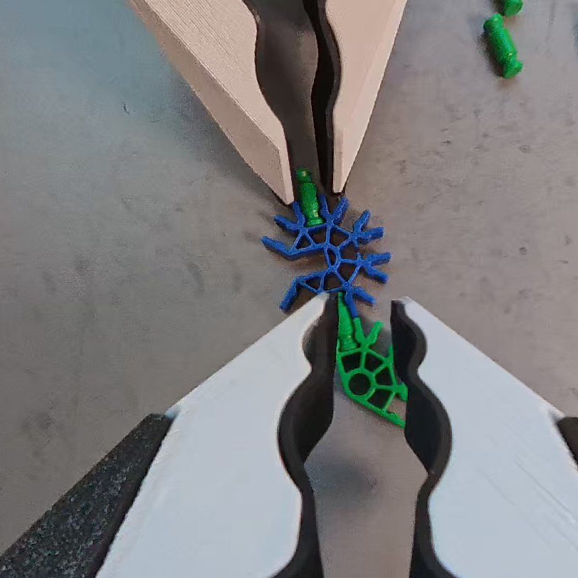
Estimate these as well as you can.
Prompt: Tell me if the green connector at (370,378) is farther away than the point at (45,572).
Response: Yes.

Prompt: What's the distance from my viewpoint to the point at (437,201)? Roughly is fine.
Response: 7 inches.

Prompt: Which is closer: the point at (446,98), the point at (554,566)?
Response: The point at (554,566).

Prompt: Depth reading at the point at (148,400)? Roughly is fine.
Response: 7 inches.

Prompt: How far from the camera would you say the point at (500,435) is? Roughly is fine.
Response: 3 inches.

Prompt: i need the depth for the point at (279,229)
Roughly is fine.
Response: 7 inches.

